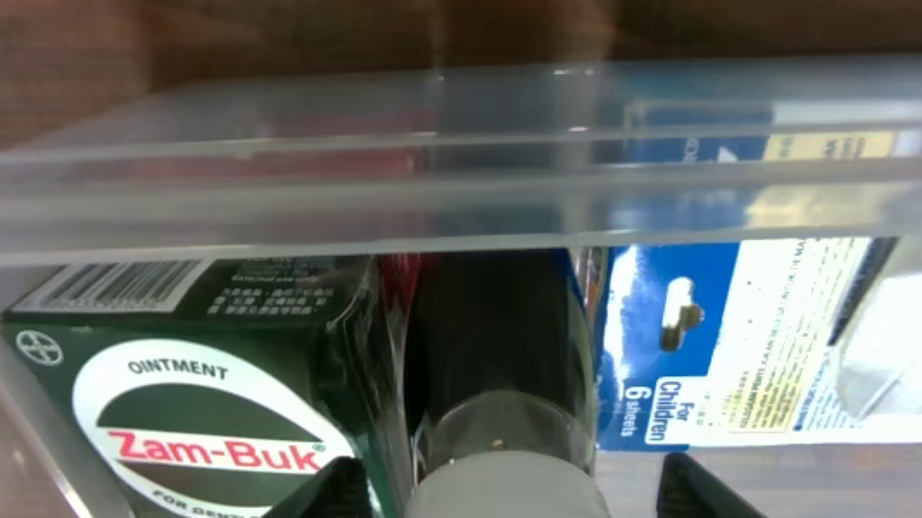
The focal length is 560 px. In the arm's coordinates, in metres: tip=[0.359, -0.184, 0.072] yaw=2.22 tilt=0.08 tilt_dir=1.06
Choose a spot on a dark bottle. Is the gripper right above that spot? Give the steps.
Dark bottle: pixel (494, 361)
Where the gripper would land: (487, 261)
Error right in the image ≈ 0.000 m
Error up in the image ≈ 0.024 m, after correcting for the viewing angle (in raw pixels, the point is below the landing spot)
Image right, in the arm's axes = (cos(yaw), sin(yaw)) = (cos(2.22), sin(2.22)) = (-0.605, 0.797)
Image up, in the arm's axes = (-sin(yaw), cos(yaw)) = (-0.797, -0.605)
Move = error right × image right + error up × image up = 0.000 × (-0.605, 0.797) + 0.024 × (-0.797, -0.605) = (-0.019, -0.015) m
Target = tip + move = (0.359, -0.184) + (-0.019, -0.015) = (0.340, -0.199) m
Distance to move = √((-0.019)² + (-0.015)²) = 0.024 m
Lined up (within 0.02 m)? 0.024 ≥ 0.02, so no
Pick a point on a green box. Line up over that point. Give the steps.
Green box: pixel (201, 425)
Where the gripper would land: (487, 261)
Error right in the image ≈ -0.053 m
Error up in the image ≈ 0.003 m
Image right, in the arm's axes = (cos(yaw), sin(yaw)) = (cos(2.22), sin(2.22)) = (-0.605, 0.797)
Image up, in the arm's axes = (-sin(yaw), cos(yaw)) = (-0.797, -0.605)
Move = error right × image right + error up × image up = -0.053 × (-0.605, 0.797) + 0.003 × (-0.797, -0.605) = (0.030, -0.044) m
Target = tip + move = (0.359, -0.184) + (0.030, -0.044) = (0.389, -0.228) m
Distance to move = √(0.030² + (-0.044)²) = 0.053 m
Lined up already (within 0.02 m)? 0.053 ≥ 0.02, so no
